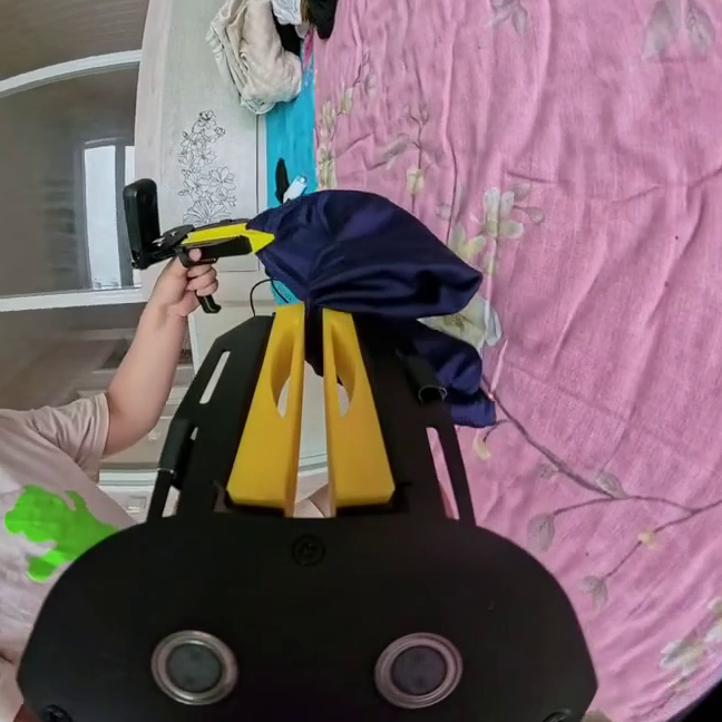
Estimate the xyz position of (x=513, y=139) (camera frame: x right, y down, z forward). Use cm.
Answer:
(10.7, -13.7, 16.2)

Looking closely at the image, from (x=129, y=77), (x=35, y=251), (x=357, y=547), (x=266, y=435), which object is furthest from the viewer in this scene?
(x=35, y=251)

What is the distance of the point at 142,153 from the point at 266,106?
495mm

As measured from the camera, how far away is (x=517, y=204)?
17.5 cm

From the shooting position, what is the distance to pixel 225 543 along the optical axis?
1.89 inches

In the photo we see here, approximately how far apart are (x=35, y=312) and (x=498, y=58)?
1.696m

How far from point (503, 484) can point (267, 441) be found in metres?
0.214

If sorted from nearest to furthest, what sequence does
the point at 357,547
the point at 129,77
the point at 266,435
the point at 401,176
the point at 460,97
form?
1. the point at 357,547
2. the point at 266,435
3. the point at 460,97
4. the point at 401,176
5. the point at 129,77

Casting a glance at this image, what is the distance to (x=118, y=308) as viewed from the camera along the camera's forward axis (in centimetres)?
104.4

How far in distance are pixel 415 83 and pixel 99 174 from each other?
4.149ft

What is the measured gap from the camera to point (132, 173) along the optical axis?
2.702ft

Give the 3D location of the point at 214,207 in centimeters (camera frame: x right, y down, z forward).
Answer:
(-49.7, -52.0, 90.8)

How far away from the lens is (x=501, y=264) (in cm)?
19.6

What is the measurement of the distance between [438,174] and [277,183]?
759 mm

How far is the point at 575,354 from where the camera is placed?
16.1 centimetres

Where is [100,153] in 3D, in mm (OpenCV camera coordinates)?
(-980, -767, 737)

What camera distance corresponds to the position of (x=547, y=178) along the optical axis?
151 millimetres

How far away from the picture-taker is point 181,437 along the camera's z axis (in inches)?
2.66

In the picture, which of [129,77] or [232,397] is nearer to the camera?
[232,397]

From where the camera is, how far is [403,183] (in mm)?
281

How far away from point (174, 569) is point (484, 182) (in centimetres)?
25.2

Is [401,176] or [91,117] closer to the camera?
[401,176]

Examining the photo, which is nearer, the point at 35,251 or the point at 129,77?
the point at 129,77
